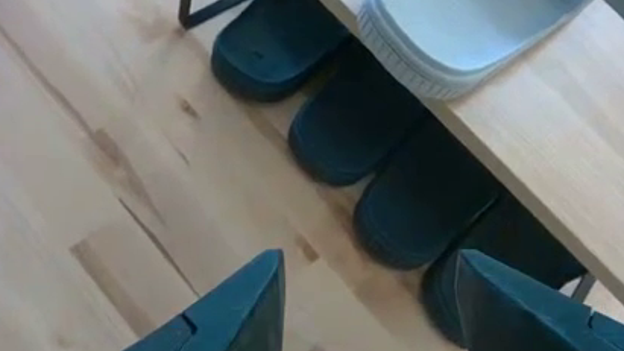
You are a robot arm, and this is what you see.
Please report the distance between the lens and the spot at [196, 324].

Its depth is about 7.0cm.

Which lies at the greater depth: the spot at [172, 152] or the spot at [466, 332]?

The spot at [172, 152], it's more distant.

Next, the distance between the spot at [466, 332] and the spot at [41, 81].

About 37.4cm, straight-line.

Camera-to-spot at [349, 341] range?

Depth: 35.2cm.

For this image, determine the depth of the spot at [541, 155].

28.1cm or so.

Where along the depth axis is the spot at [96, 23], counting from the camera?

I'd say 40.8cm.

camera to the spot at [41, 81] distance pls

Roughly 37.4cm from the viewpoint.

